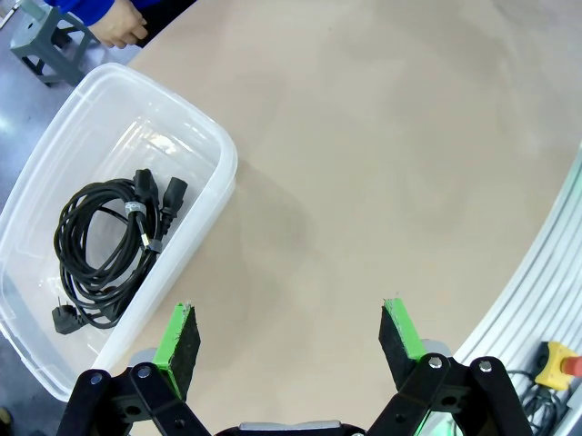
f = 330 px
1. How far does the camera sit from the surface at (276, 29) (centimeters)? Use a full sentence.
The surface at (276, 29) sits 40.2cm from the camera.
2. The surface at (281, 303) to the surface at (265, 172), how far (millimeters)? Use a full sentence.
The 3D distance between the surface at (281, 303) and the surface at (265, 172) comes to 153mm.
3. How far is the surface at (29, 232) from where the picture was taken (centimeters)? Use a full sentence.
In this image, the depth of the surface at (29, 232) is roughly 32.3cm.
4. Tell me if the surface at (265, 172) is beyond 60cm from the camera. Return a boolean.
False
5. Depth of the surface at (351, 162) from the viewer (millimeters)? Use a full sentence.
The surface at (351, 162) appears at a camera distance of 377mm.
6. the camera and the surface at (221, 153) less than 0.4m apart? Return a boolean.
True
